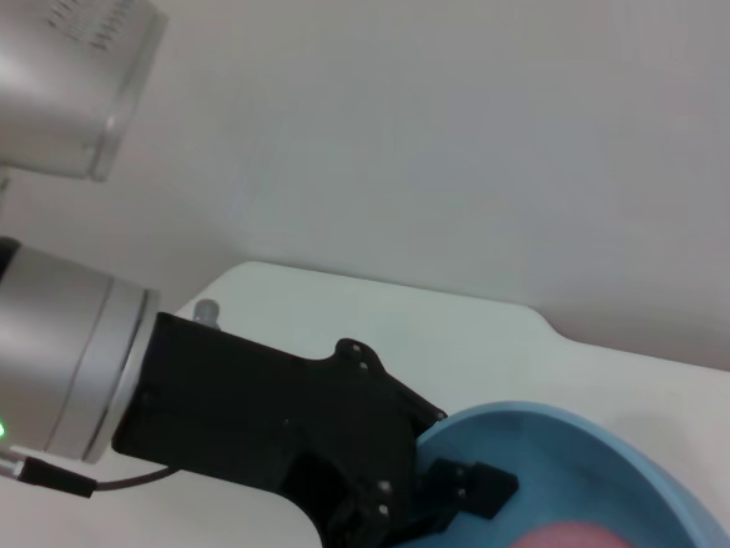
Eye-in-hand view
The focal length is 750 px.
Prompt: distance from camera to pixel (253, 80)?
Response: Close to 0.569 meters.

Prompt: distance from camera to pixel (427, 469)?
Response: Close to 0.314 meters.

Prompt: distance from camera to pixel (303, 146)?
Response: Close to 0.589 meters.

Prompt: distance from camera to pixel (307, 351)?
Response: Close to 0.624 meters.

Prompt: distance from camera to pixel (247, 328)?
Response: Close to 0.698 meters.

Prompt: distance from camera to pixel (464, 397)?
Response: Close to 0.492 meters.

